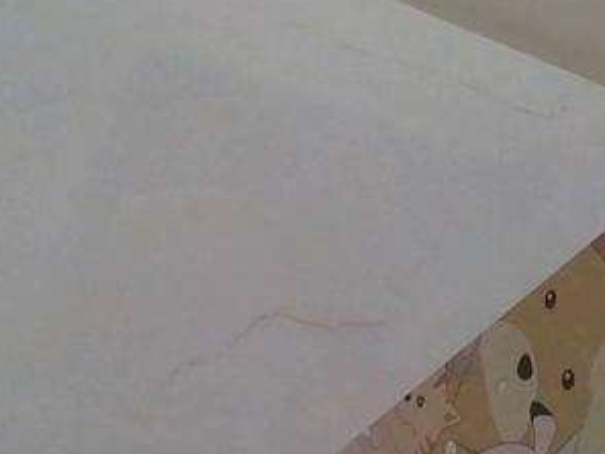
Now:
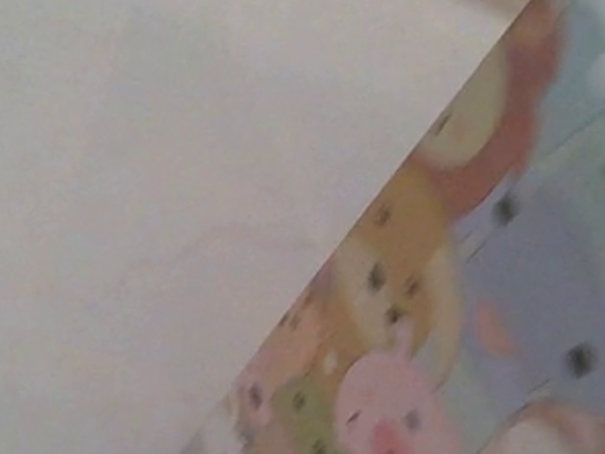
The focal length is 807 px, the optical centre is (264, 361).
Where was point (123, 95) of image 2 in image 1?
[159, 165]
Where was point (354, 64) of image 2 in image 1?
[393, 117]
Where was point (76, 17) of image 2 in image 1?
[104, 79]
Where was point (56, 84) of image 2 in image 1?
[87, 158]
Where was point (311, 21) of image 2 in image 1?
[346, 71]
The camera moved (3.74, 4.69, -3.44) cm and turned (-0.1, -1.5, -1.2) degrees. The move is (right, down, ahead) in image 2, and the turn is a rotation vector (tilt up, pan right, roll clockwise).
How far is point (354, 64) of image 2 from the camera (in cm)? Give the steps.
In image 1: (393, 117)
Lens distortion: small
Corrected for the turn = (393, 117) rotated by (0.1, 1.5, 1.2) degrees = (420, 117)
Parallax in x = 420 - 354 = 66 px
Pixels from centre = 420 - 264 = 156 px
Depth = (focal length × move right - pixels from centre × move ahead) / parallax = (807 × 3.74 - 156 × (-3.44)) / 66 = (3018.18 - (-536.64)) / 66 = 3554.82 / 66 = 53.9 cm
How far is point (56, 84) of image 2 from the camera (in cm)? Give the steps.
In image 1: (87, 158)
Lens distortion: small
Corrected for the turn = (87, 158) rotated by (0.1, 1.5, 1.2) degrees = (113, 154)
Parallax in y = 154 - 84 = 70 px
Pixels from centre = 154 - 361 = -207 px
Depth = (focal length × move down - pixels from centre × move ahead) / parallax = (807 × 4.69 - (-207) × (-3.44)) / 70 = (3784.83 - 712.08) / 70 = 3072.75 / 70 = 43.9 cm
